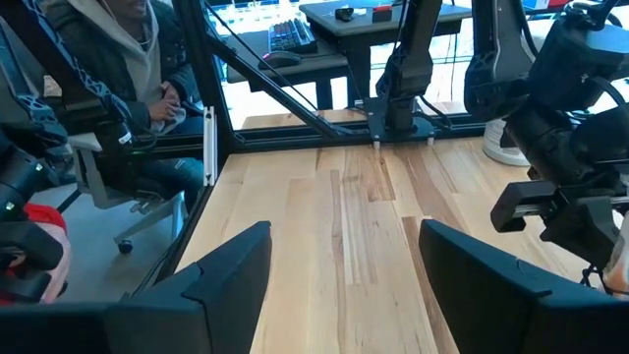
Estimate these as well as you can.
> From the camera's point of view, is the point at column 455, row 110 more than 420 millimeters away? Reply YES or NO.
YES
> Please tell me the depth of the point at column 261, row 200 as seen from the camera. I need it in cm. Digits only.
53.1
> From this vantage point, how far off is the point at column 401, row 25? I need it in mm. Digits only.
521
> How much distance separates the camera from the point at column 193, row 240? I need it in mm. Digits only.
467
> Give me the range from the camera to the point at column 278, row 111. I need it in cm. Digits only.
77.1
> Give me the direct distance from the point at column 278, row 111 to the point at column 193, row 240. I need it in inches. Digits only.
15.9
